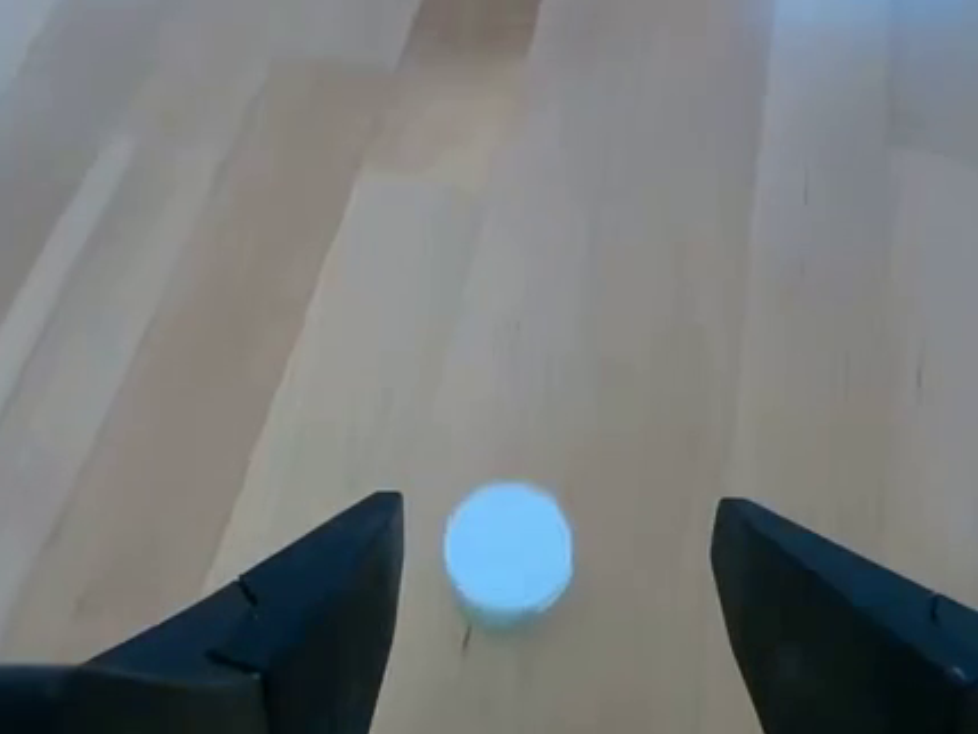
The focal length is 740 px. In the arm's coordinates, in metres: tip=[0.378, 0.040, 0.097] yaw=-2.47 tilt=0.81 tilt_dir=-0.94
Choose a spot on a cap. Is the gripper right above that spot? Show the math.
Cap: at (507, 552)
Where the gripper would land: (538, 592)
Gap right in the picture ≈ -0.007 m
Gap up in the picture ≈ 0.008 m
Picture right, in the arm's axes = (cos(yaw), sin(yaw)) = (cos(-2.47), sin(-2.47)) = (-0.783, -0.622)
Picture up, in the arm's axes = (-sin(yaw), cos(yaw)) = (0.622, -0.783)
Move = gap right · picture right + gap up · picture up = -0.007 · (-0.783, -0.622) + 0.008 · (0.622, -0.783) = (0.010, -0.002) m
Target = tip + move = (0.378, 0.040) + (0.010, -0.002) = (0.388, 0.038) m
Length of the move = √(0.010² + (-0.002)²) = 0.010 m
Lined up (within 0.02 m)? 0.010 < 0.02, so yes
